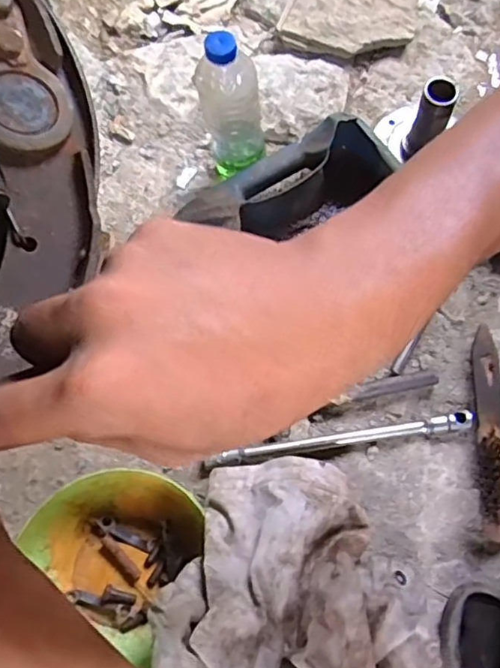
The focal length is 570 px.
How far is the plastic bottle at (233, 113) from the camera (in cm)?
66.4
